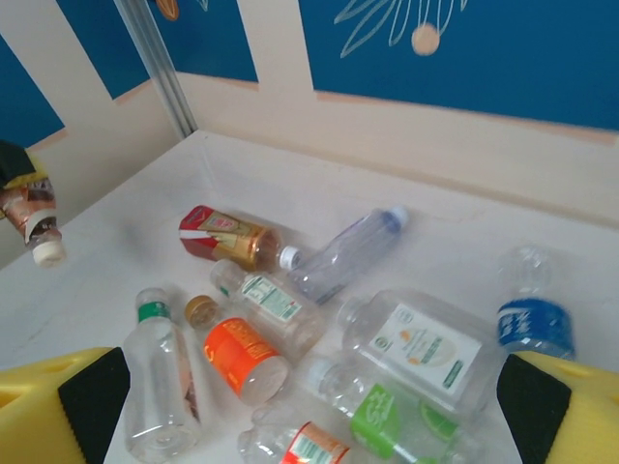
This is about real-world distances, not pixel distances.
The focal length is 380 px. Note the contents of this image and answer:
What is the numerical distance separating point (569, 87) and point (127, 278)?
2.042 ft

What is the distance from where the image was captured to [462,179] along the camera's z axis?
56.4 centimetres

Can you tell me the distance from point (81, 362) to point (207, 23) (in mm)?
719

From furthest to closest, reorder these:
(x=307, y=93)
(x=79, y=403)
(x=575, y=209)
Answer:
(x=307, y=93) > (x=575, y=209) > (x=79, y=403)

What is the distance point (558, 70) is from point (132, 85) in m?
0.756

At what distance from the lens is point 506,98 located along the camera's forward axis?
0.454 metres

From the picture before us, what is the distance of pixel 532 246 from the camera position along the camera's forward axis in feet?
1.568

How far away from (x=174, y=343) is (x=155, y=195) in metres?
0.386

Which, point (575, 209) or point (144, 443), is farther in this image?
point (575, 209)

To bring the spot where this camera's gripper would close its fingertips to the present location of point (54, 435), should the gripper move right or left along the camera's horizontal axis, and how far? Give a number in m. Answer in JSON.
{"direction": "left", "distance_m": 0.049}

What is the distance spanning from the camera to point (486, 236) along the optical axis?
504 mm

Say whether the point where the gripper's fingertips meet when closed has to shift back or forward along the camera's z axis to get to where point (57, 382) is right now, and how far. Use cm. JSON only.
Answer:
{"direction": "back", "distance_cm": 2.1}

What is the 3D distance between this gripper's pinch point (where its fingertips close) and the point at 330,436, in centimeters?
27.0

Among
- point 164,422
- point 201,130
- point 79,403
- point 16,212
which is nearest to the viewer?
point 79,403

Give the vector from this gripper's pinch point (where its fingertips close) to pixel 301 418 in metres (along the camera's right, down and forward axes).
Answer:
(-0.007, 0.134, 0.246)

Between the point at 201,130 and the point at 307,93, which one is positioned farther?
the point at 201,130

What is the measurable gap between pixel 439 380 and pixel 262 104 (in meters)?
0.574

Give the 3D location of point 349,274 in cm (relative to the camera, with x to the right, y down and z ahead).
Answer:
(5.3, 5.3, 48.2)

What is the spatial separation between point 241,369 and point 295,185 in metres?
0.367

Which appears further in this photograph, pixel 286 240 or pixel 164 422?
pixel 286 240

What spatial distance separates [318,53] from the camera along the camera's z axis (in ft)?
1.874

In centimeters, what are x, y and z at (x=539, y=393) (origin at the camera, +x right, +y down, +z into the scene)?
(4.8, 3.4, 7.8)

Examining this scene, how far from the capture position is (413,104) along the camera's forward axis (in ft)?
1.750

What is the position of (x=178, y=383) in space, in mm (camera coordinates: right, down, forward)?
(-128, 150, 376)

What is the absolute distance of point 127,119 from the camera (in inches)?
31.62

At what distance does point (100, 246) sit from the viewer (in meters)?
0.641

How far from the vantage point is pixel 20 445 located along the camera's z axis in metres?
0.063
